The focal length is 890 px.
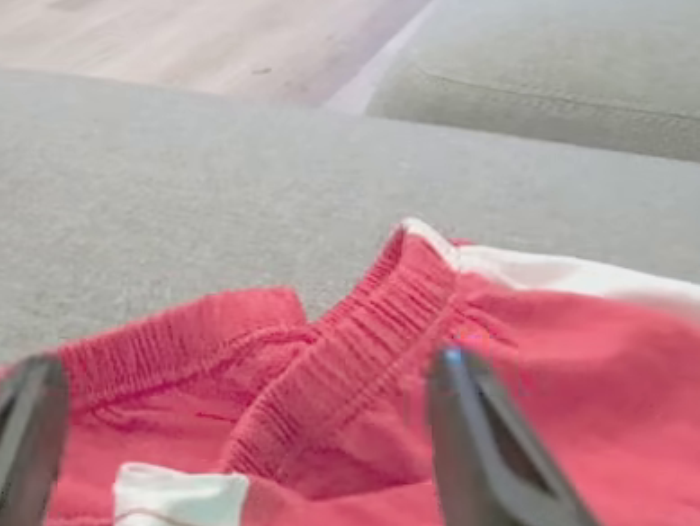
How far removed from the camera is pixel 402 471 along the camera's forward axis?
7.45 inches

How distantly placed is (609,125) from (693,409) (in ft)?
1.190

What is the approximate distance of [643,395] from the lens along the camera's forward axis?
207 mm

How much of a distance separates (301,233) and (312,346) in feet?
0.358

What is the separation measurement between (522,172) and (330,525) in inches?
8.39

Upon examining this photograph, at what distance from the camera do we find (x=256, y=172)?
34.9cm

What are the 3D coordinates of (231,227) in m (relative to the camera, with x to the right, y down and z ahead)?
(-0.041, -0.012, 0.308)

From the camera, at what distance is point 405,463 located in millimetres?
189

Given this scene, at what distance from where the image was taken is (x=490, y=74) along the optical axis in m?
0.573

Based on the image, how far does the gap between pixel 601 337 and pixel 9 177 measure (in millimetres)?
235

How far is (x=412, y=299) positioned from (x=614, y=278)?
0.187 feet

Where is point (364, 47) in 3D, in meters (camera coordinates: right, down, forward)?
(0.022, -0.370, 1.578)

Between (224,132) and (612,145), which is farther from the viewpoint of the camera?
(612,145)

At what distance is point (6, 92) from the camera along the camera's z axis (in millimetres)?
416

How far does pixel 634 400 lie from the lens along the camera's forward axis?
0.207 m

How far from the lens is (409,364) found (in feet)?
0.655

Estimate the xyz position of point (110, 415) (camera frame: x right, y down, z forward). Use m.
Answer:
(-0.058, 0.037, 0.210)

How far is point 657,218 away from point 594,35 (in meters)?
0.293

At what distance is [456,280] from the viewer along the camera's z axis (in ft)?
0.720
